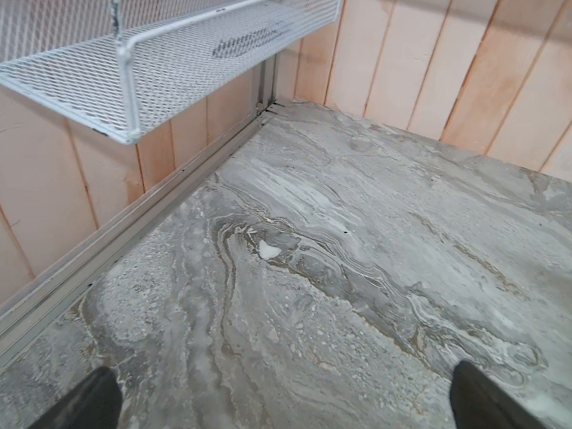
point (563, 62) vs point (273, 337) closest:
point (273, 337)
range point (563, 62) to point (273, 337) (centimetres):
44
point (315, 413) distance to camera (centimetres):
22
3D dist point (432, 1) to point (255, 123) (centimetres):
27
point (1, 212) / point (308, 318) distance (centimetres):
25
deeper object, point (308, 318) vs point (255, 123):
point (255, 123)
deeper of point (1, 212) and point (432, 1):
point (432, 1)
